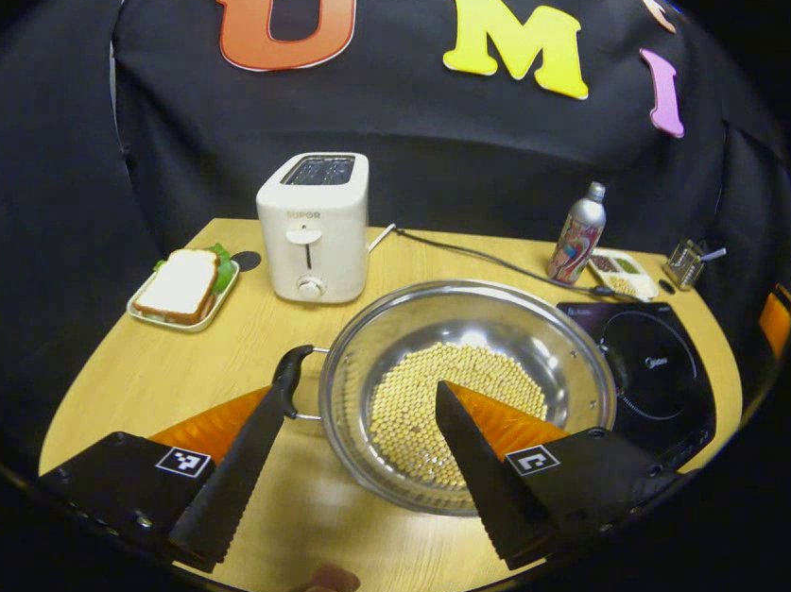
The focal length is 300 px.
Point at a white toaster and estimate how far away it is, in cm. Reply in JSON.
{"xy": [314, 193], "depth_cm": 30.9}
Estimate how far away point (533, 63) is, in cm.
42.0
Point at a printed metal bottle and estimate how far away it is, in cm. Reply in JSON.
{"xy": [587, 213], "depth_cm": 33.9}
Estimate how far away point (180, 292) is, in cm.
32.9
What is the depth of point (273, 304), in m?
0.37
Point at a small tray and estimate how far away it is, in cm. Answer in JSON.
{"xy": [150, 317], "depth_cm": 31.0}
